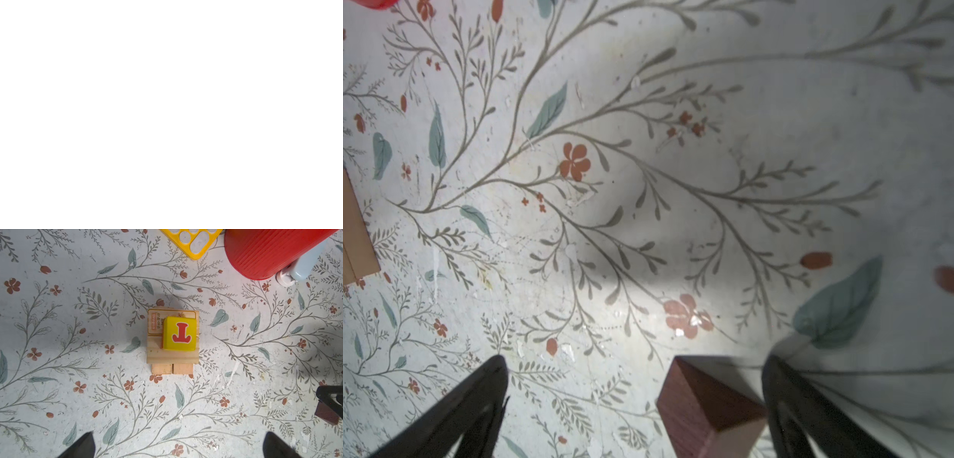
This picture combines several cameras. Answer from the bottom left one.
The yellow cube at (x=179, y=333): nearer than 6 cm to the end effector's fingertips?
No
